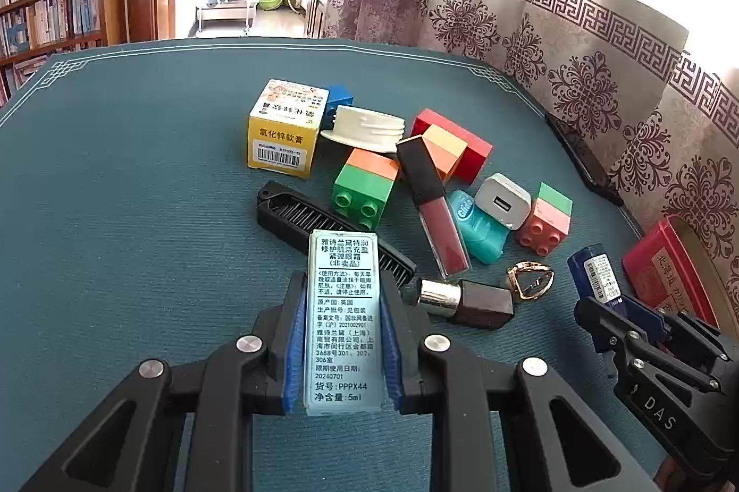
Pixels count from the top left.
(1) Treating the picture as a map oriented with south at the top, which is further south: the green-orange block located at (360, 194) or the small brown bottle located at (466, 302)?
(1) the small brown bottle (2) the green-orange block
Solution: (2) the green-orange block
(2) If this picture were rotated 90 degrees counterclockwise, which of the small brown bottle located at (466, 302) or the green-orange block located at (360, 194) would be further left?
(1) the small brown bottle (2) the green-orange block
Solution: (2) the green-orange block
